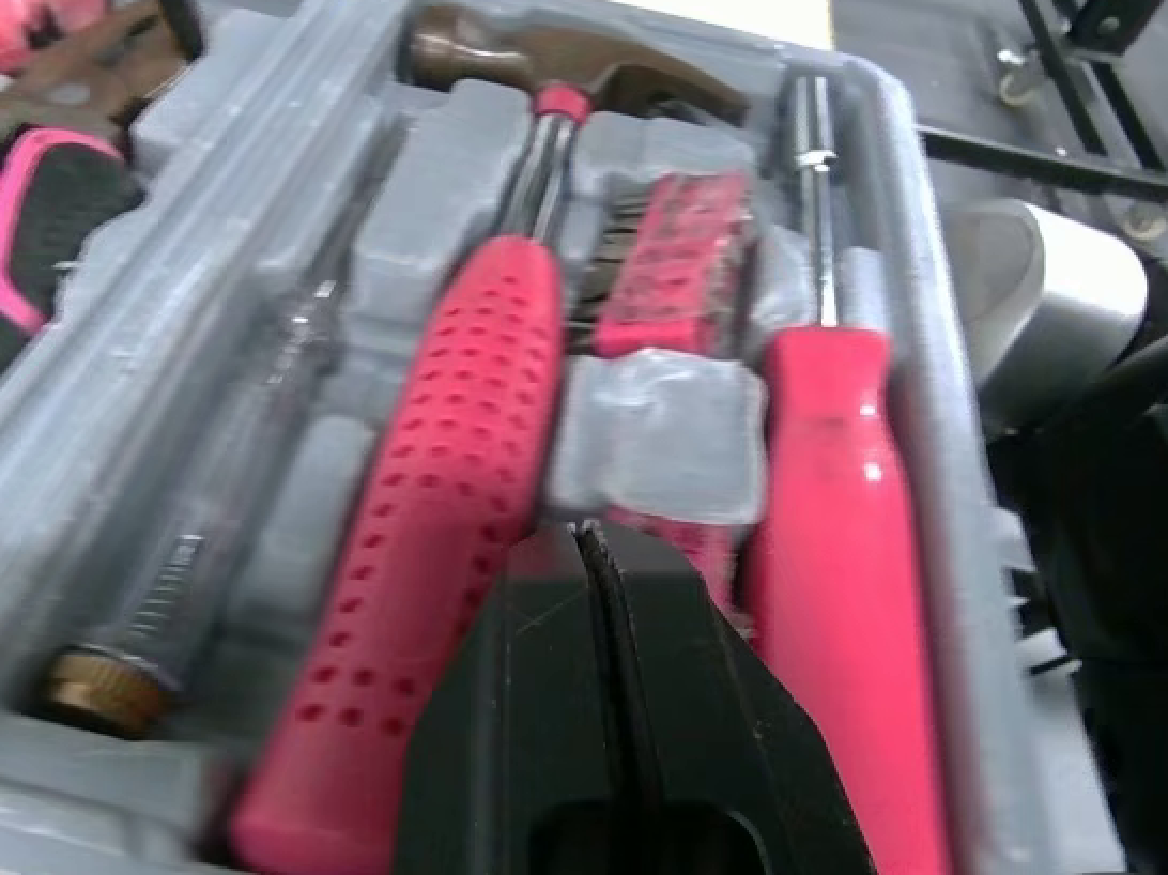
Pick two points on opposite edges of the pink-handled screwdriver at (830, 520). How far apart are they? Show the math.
True size ≈ 2.2 cm
Edges: (757, 529), (912, 512)
Size in the image = √((912 − 757)² + (529 − 512)²) = 156 px
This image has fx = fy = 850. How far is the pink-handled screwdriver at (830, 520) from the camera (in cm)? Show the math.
Distance = focal length × true size / size in the image = 850 × 2.2 / 156 = 12.0 cm
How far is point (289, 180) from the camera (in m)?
0.139
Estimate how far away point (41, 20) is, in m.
0.163
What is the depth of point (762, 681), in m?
0.066
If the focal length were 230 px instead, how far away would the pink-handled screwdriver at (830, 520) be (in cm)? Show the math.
Distance = focal length × true size / size in the image = 230 × 2.2 / 156 = 3.2 cm
